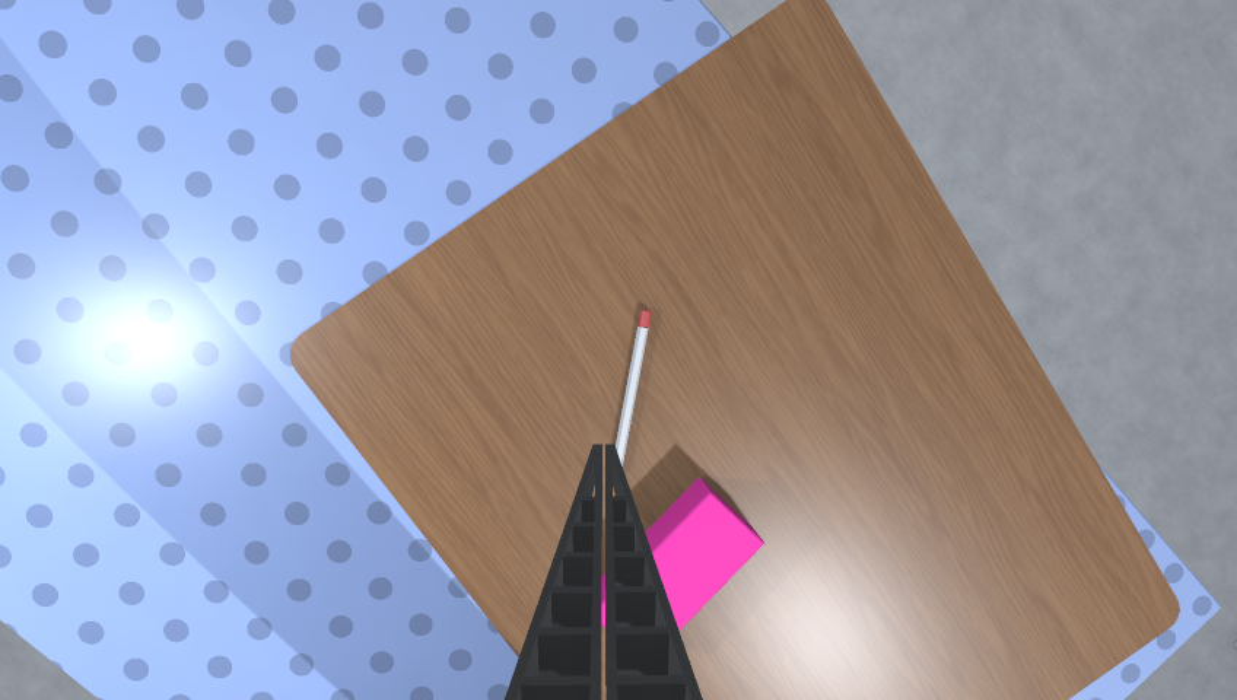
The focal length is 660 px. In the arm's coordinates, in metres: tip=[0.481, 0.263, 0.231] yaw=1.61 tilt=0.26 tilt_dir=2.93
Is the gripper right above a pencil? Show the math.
Pencil: at (632, 382)
Spot straight below the gripper: (577, 347)
Gap right in the image: about 0.037 m
Gap up in the image: about -0.024 m
Image right, in the arm's axes = (cos(yaw), sin(yaw)) = (cos(1.61), sin(1.61)) = (-0.039, 0.999)
Image up, in the arm's axes = (-sin(yaw), cos(yaw)) = (-0.999, -0.039)
Move = gap right * image right + gap up * image up = 0.037 * (-0.039, 0.999) + (-0.024) * (-0.999, -0.039) = (0.023, 0.038) m
Goal = tip + move = (0.481, 0.263) + (0.023, 0.038) = (0.504, 0.301) m
Distance to move = sqrt(0.023^2 + 0.038^2) = 0.044 m
Lined up (within 0.02 m)? 0.044 >= 0.02, so no
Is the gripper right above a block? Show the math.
Block: at (698, 549)
Spot straight below the gripper: (577, 347)
Gap right in the image: about 0.078 m
Gap up in the image: about -0.131 m
Image right, in the arm's axes = (cos(yaw), sin(yaw)) = (cos(1.61), sin(1.61)) = (-0.039, 0.999)
Image up, in the arm's axes = (-sin(yaw), cos(yaw)) = (-0.999, -0.039)
Move = gap right * image right + gap up * image up = 0.078 * (-0.039, 0.999) + (-0.131) * (-0.999, -0.039) = (0.128, 0.083) m
Goal = tip + move = (0.481, 0.263) + (0.128, 0.083) = (0.609, 0.346) m
Distance to move = sqrt(0.128^2 + 0.083^2) = 0.153 m
Lined up (within 0.02 m)? 0.153 >= 0.02, so no
